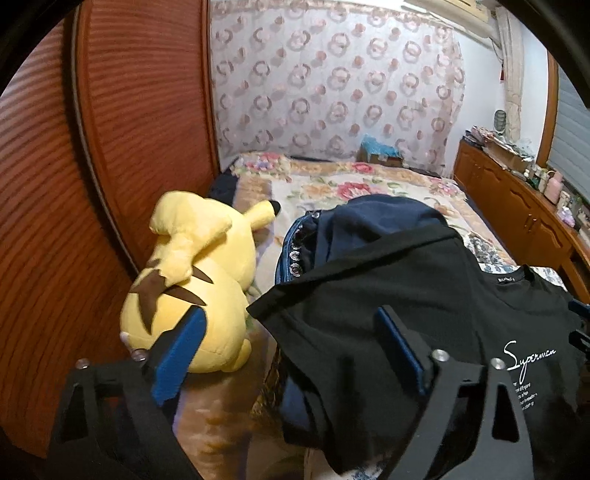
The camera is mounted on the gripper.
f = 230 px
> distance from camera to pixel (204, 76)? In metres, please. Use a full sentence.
The range from the camera to pixel (204, 76) is 0.755 metres.
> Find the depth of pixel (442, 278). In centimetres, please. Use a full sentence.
The distance from the camera to pixel (442, 278) is 15.6 centimetres.
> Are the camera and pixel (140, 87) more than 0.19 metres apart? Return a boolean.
True
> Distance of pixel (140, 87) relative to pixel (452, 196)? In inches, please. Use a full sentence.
The distance of pixel (452, 196) from pixel (140, 87) is about 59.2 inches.
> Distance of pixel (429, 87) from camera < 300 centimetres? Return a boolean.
True
